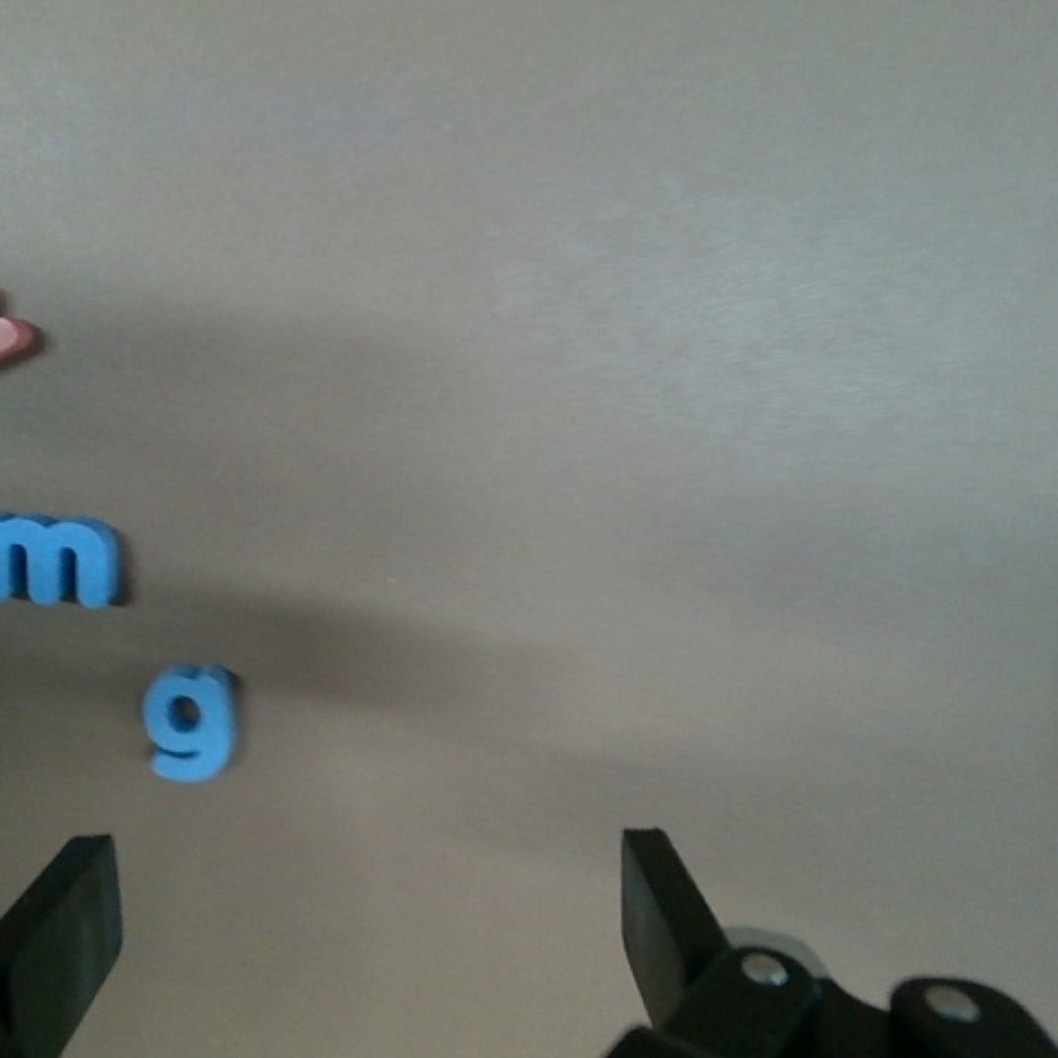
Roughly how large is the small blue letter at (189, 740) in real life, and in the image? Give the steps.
Physical size ≈ 3.4 cm
Edges: (189, 666), (189, 781)
Size in pixels = 781 − 666 = 115 px
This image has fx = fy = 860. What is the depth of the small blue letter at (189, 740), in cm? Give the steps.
Distance = focal length × physical size / size in pixels = 860 × 3.4 / 115 = 25.4 cm
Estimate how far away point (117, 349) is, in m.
0.23
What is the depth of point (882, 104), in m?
0.21
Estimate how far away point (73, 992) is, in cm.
12.9
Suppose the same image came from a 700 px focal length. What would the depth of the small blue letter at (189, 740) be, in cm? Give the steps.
Distance = focal length × physical size / size in pixels = 700 × 3.4 / 115 = 20.7 cm
